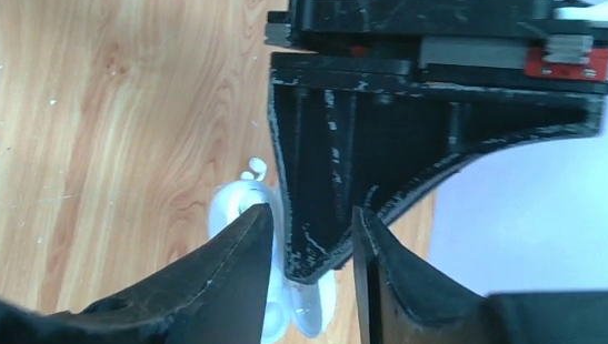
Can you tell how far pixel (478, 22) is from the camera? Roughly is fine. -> 12 cm
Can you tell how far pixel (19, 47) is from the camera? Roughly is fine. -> 36 cm
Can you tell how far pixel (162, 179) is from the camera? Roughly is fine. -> 42 cm
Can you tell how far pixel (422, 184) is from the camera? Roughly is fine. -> 14 cm
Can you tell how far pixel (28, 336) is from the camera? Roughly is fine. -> 4 cm
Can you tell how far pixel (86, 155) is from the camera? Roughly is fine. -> 38 cm
